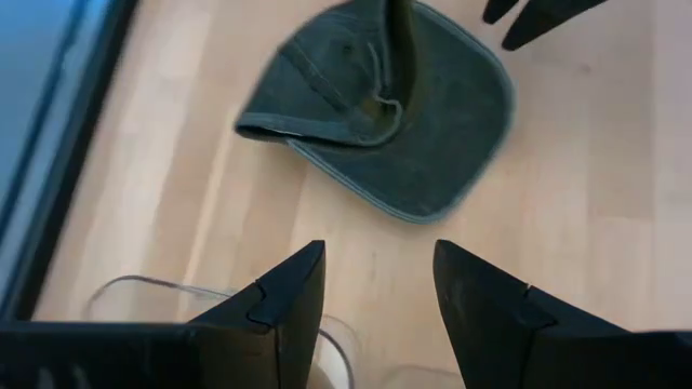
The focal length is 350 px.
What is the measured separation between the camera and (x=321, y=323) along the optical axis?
29.2 centimetres

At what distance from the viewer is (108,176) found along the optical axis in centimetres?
36.6

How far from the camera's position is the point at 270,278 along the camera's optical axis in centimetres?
7.7

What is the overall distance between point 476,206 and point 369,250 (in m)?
0.10

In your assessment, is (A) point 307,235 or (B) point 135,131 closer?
(A) point 307,235

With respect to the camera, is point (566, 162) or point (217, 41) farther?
point (217, 41)

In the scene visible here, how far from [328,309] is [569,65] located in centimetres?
30.0

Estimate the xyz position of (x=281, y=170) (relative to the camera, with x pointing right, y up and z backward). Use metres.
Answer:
(-0.064, 0.027, -0.332)

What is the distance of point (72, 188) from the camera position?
0.36 m

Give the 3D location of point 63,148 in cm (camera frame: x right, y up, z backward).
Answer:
(-30.6, 5.3, -37.0)

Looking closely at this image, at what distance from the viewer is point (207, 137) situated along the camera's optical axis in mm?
356

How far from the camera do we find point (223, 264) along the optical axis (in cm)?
32.0

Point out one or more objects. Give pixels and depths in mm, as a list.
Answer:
- cap (377,108): 312 mm

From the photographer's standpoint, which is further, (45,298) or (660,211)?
(45,298)

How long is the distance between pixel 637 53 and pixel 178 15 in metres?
0.47

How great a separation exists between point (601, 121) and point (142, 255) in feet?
1.42

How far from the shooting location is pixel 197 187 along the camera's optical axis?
34.4 centimetres

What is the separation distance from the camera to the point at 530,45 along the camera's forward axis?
1.041 feet
